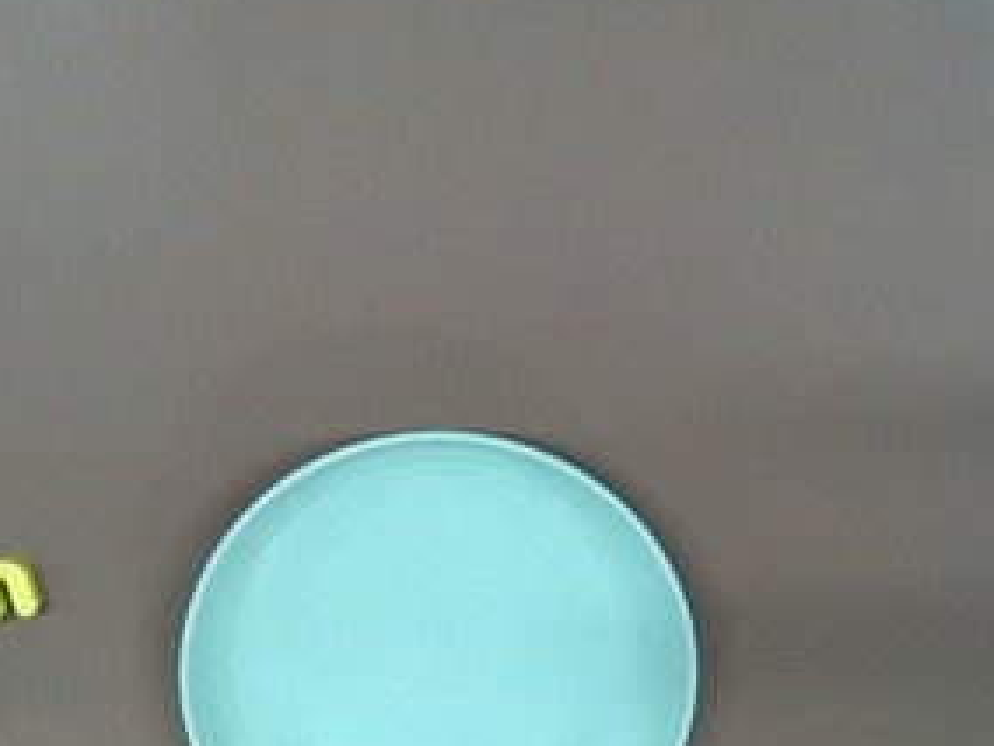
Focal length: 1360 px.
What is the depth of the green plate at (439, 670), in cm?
52.2
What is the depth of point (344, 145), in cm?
49.5
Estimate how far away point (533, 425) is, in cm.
52.2
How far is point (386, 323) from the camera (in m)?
0.511
